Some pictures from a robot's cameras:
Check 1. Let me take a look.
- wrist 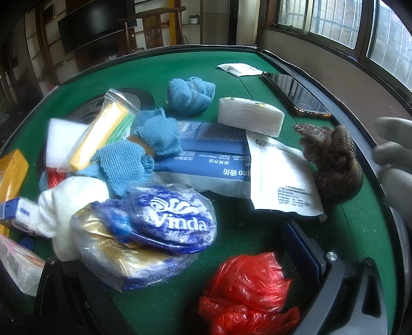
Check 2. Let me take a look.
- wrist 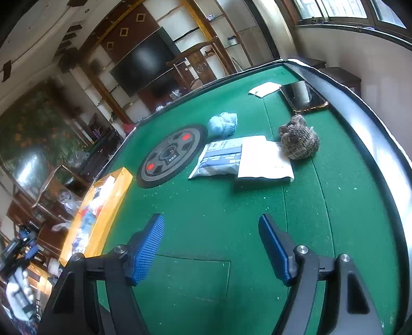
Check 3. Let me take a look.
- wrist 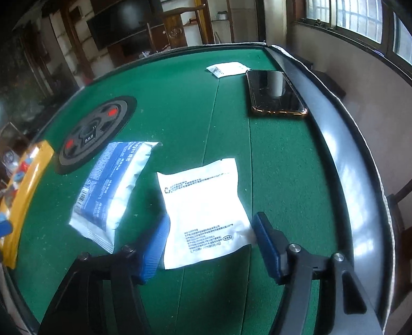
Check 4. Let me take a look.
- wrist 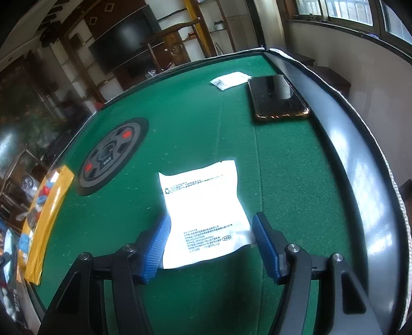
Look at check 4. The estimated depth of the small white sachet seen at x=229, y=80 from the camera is 34 cm.
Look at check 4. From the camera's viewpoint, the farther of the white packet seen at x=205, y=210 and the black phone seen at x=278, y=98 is the black phone.
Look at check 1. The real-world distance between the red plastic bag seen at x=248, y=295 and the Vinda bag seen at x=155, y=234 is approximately 5 cm.
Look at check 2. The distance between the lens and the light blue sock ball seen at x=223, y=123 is 32 cm.
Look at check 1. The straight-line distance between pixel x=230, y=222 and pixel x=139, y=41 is 254 cm.
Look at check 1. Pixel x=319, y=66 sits 83 cm from the camera.
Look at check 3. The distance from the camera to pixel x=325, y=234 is 10 cm.
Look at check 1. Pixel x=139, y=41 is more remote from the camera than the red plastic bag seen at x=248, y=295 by 158 cm.
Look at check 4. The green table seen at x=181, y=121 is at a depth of 28 cm.
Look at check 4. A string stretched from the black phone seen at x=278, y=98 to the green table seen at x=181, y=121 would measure 17 cm.
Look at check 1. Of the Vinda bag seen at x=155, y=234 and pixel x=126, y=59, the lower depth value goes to the Vinda bag seen at x=155, y=234.
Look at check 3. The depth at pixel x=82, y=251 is 13 cm.
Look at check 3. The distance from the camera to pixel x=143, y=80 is 38 cm.
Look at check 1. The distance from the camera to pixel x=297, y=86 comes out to 26 cm.
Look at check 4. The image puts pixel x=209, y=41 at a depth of 170 cm.
